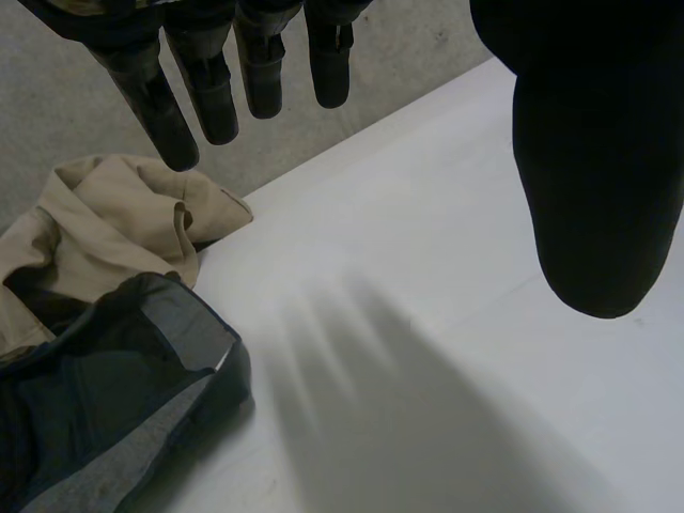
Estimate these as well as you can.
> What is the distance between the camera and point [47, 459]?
21.6 cm
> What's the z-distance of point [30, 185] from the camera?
61.4 cm
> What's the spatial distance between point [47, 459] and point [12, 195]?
55.4 cm
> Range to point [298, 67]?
66.6 cm
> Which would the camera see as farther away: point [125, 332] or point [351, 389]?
Point [125, 332]
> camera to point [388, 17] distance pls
67.9 cm
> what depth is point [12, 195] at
61.1 cm
